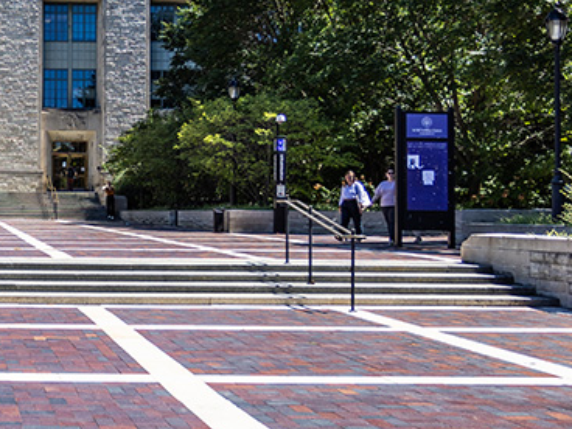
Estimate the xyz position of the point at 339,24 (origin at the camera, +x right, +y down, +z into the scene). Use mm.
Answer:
(1409, -6085, 31345)

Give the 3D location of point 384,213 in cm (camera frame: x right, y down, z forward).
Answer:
(213, -5, 2521)

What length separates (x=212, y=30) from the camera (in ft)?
120

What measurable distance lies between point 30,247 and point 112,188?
23.8m

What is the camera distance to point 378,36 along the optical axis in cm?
2942

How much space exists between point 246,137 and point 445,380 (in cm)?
2441

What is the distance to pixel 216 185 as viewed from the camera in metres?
36.4

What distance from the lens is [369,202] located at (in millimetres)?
24157

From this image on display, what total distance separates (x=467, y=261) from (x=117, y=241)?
7933 millimetres

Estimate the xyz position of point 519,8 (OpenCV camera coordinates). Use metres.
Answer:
(4.50, -4.36, 21.83)

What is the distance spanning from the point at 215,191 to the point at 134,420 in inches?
1264

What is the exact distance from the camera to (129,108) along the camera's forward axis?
5116cm

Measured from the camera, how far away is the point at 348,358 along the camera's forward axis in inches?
353

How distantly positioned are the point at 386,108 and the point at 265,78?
520cm

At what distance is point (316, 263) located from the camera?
15675mm

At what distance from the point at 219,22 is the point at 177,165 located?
5744 mm

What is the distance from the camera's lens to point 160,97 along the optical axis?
4273 centimetres

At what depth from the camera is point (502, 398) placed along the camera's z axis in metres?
7.51
